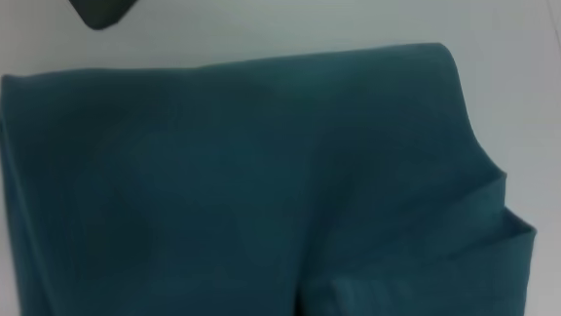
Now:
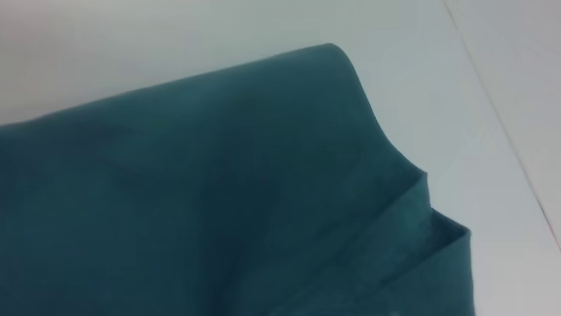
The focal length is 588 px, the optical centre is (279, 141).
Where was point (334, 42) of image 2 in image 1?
[443, 42]
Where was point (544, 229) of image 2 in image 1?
out of view
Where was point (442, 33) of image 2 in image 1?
[545, 50]
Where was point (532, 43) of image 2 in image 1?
out of view
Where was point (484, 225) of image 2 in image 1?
[551, 234]
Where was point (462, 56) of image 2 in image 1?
[560, 74]
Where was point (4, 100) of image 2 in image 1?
[165, 50]
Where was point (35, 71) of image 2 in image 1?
[191, 30]
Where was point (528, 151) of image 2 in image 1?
out of view
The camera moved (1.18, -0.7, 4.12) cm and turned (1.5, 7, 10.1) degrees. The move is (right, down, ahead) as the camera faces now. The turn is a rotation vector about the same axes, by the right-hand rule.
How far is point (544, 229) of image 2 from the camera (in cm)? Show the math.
In image 1: out of view, so can't triangulate
Depth: about 35.5 cm
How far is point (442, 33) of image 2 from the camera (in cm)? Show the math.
In image 1: (545, 50)
Lens distortion: small
Corrected for the turn = (545, 50) rotated by (-1.5, -7, -10.1) degrees = (445, 32)
Disparity in x = 445 - 442 = 3 px, too small to triangulate
Depth: about 40.3 cm
